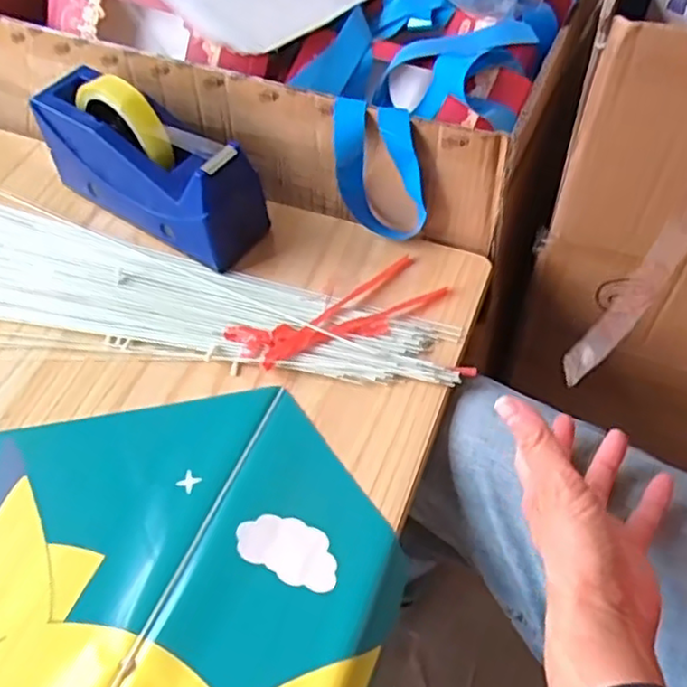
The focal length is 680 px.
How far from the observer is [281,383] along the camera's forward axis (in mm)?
510

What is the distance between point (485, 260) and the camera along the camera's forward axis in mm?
573

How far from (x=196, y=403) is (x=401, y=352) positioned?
0.16m

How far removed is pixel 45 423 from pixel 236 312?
0.16 m

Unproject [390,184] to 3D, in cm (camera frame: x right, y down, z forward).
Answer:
(4.1, -13.6, 58.1)

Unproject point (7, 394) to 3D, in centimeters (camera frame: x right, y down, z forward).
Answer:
(-25.6, 3.9, 51.9)

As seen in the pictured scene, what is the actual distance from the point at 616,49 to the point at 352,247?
0.823 feet

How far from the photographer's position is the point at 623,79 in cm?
44.6

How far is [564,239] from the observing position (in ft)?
1.86

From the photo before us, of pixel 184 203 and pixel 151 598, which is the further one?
pixel 184 203

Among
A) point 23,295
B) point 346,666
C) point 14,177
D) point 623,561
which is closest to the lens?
point 623,561

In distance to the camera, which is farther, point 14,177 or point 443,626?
point 443,626

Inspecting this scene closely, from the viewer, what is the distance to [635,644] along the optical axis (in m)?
0.29

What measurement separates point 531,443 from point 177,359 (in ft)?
0.94

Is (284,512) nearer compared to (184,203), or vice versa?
(284,512)

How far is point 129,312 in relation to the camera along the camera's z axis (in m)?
0.55

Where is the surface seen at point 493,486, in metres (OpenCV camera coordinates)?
(0.103, 0.098, 0.466)

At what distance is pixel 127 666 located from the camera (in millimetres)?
404

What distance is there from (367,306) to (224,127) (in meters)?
0.22

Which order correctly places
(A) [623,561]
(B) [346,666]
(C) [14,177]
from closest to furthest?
(A) [623,561], (B) [346,666], (C) [14,177]

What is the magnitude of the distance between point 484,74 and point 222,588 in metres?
0.45

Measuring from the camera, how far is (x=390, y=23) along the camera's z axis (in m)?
0.63

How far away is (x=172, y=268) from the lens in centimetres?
57.5
